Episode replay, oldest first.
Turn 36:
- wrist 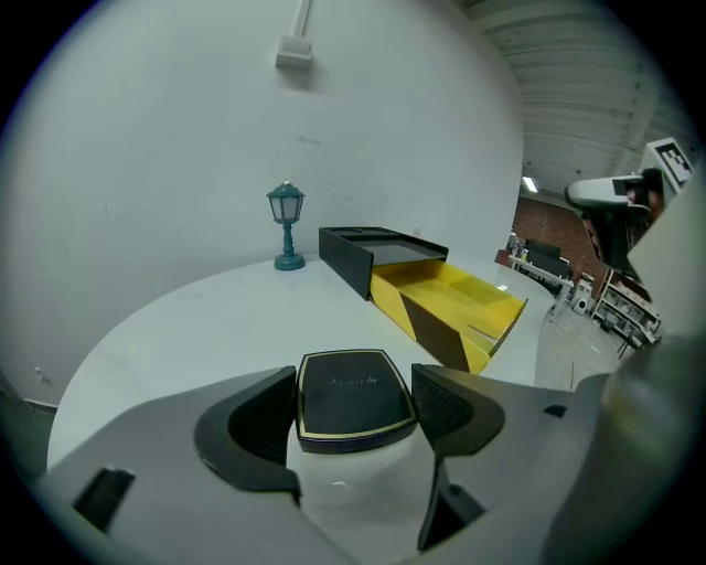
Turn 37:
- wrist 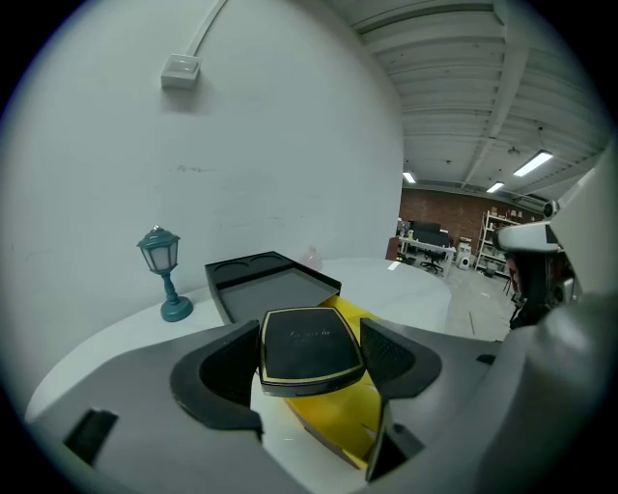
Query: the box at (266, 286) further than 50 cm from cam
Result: No.
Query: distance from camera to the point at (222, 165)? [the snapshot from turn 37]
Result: 32.2 cm.
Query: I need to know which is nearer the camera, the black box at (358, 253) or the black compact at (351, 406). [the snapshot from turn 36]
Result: The black compact.
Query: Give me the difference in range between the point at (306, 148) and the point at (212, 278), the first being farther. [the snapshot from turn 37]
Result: 22.5 cm.
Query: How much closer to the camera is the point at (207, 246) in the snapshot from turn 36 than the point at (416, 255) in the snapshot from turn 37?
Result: 334.4 cm.
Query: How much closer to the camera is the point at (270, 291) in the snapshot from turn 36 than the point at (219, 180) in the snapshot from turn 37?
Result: 4.8 cm.
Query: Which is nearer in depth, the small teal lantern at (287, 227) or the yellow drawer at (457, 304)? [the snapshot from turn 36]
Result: The yellow drawer.
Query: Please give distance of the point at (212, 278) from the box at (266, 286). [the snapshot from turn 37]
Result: 11.3 cm.
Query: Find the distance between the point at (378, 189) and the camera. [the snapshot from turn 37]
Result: 101.1 cm.
